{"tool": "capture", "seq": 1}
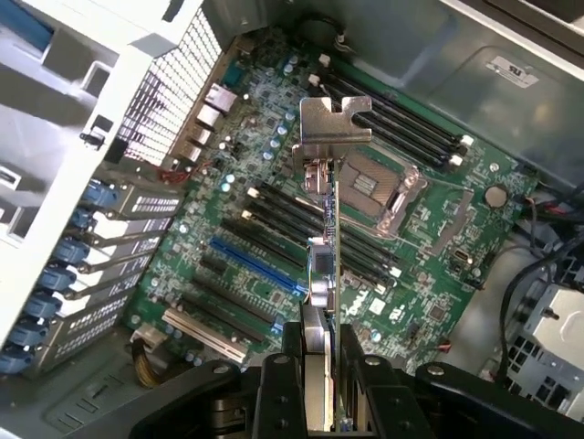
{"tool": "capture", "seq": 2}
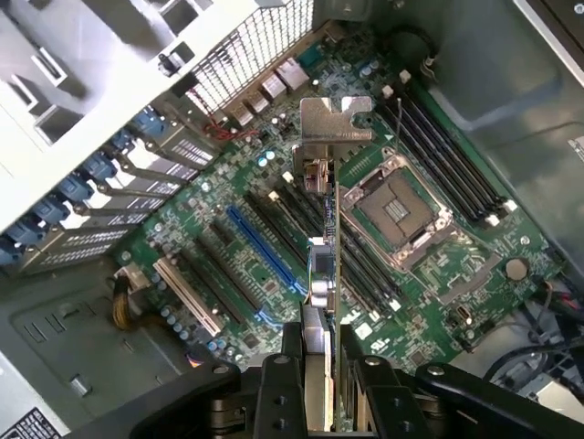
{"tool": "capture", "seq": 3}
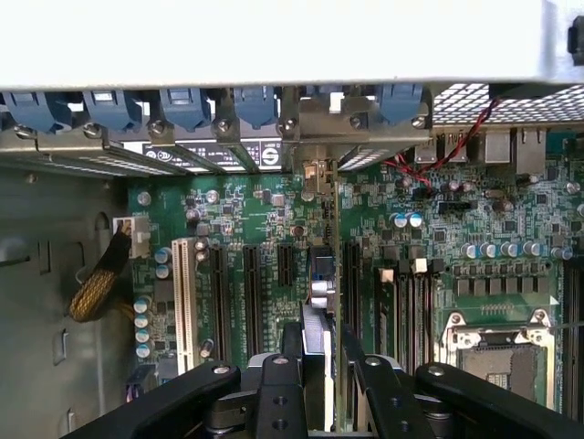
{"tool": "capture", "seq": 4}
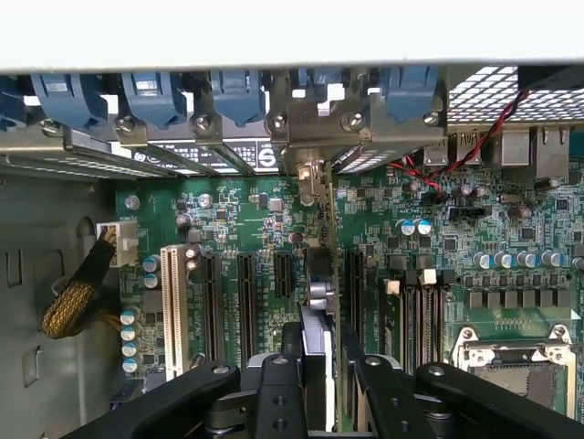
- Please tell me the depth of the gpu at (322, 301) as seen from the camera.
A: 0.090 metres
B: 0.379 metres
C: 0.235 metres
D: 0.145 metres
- D: 0.145 metres
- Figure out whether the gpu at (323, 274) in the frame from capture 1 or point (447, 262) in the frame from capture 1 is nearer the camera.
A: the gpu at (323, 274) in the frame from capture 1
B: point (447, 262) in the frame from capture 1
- A: the gpu at (323, 274) in the frame from capture 1
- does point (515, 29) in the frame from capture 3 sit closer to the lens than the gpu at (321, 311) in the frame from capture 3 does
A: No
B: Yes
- B: Yes
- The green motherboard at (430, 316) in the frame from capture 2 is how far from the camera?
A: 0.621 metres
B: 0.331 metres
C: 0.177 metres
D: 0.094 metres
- B: 0.331 metres
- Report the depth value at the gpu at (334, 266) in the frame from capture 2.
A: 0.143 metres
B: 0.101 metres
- A: 0.143 metres
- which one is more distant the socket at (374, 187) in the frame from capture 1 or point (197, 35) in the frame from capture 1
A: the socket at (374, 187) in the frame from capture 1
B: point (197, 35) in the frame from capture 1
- A: the socket at (374, 187) in the frame from capture 1
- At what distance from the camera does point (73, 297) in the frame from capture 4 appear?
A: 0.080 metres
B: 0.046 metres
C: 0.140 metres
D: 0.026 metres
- C: 0.140 metres
